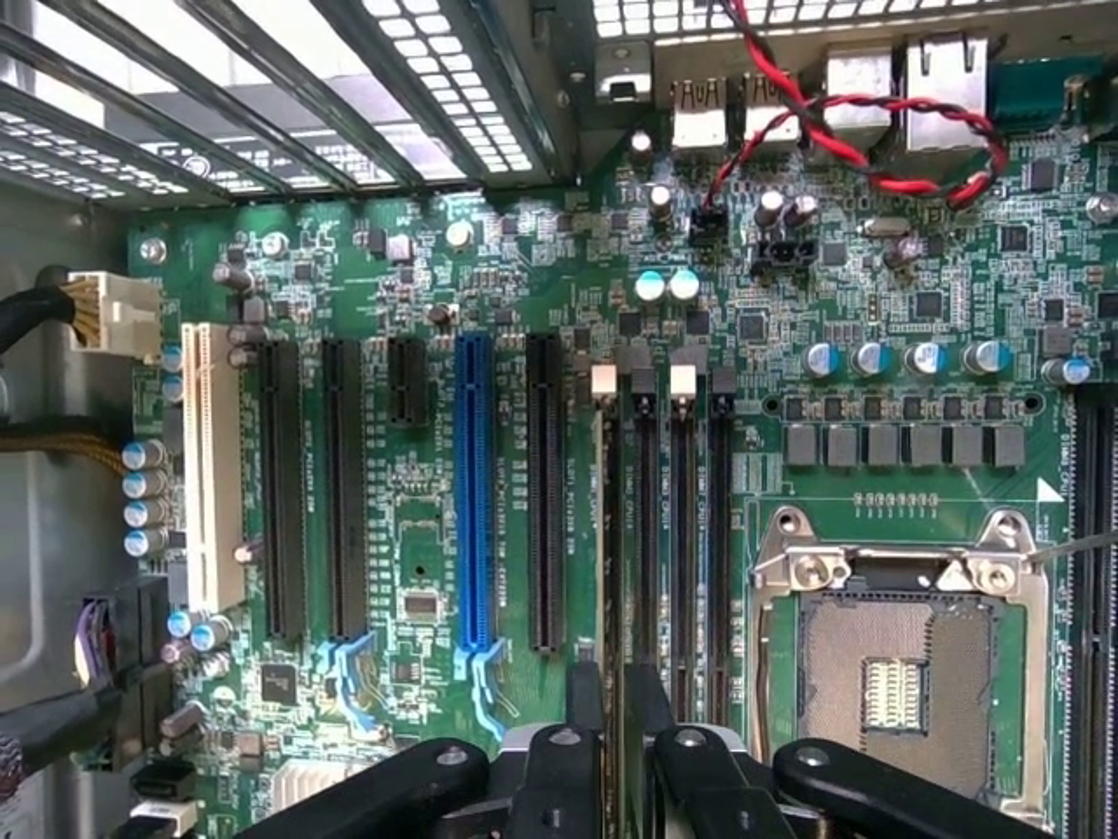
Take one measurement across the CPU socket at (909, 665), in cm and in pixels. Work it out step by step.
Actual span: about 7.9 cm
Edges: (748, 663), (1046, 668)
Span in the image = sqrt((1046 - 748)^2 + (668 - 663)^2) = 298 px
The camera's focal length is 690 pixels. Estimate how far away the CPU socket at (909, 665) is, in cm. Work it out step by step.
Depth = focal length * actual span / span in the image = 690 * 7.9 / 298 = 18.3 cm
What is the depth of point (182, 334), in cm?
20.2
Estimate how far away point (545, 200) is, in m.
0.200
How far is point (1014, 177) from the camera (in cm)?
18.1
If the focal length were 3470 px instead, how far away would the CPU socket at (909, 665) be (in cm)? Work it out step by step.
Depth = focal length * actual span / span in the image = 3470 * 7.9 / 298 = 92.0 cm
